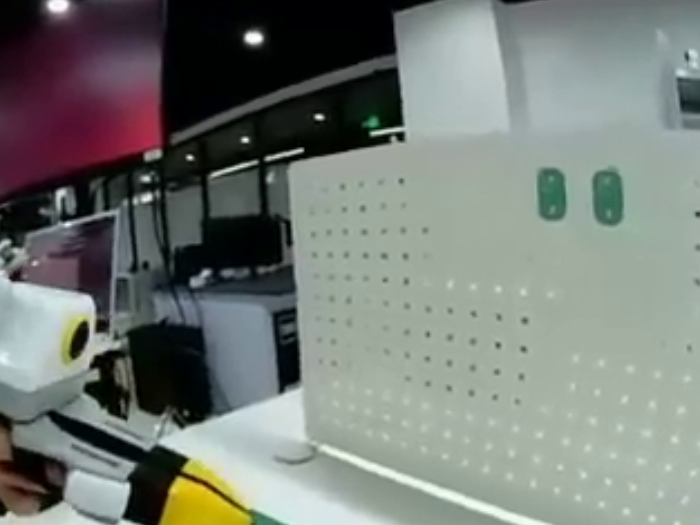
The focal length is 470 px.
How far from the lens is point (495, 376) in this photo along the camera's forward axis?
0.42 metres

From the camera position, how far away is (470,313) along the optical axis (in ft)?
1.43

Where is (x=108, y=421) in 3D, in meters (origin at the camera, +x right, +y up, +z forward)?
(-0.139, -0.088, 0.236)

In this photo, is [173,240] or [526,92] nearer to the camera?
[526,92]

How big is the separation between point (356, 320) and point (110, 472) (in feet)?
1.20

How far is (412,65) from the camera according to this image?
2.88 m

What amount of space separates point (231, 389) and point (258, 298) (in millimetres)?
583

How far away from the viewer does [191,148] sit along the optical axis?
17.511ft

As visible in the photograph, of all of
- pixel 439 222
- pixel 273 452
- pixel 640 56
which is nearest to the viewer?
pixel 439 222

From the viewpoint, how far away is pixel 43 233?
86.8cm

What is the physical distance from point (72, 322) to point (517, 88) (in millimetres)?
2940

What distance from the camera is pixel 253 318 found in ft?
7.75

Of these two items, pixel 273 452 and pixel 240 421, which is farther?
pixel 240 421

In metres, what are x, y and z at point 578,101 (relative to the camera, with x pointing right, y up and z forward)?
(1.366, 1.027, 2.507)

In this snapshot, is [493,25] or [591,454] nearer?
[591,454]

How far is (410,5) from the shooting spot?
316.2 cm

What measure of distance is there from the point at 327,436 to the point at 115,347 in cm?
42.6

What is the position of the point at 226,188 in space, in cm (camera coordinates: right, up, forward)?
(-130.3, 83.4, 499.7)

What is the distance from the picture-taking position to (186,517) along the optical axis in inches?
7.65

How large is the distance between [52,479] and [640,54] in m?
3.10

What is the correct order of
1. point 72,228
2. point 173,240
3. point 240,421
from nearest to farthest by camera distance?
1. point 240,421
2. point 72,228
3. point 173,240

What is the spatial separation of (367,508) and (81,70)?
787mm

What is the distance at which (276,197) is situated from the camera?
4.62m
